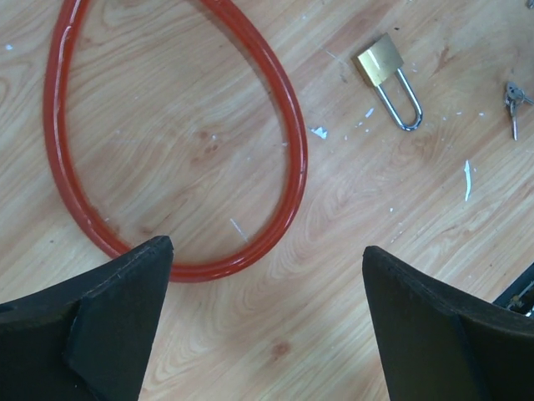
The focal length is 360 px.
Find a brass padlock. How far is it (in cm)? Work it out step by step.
Location: (380, 62)
Edges: (370, 47), (417, 128)
Span in the image = sqrt((417 - 370)^2 + (128 - 47)^2) = 94 px
Physical span: about 7.2 cm
Depth = focal length * physical span / span in the image = 360 * 7.2 / 94 = 27.6 cm
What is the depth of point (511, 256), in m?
0.322
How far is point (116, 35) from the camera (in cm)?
22.8
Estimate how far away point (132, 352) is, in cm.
11.0
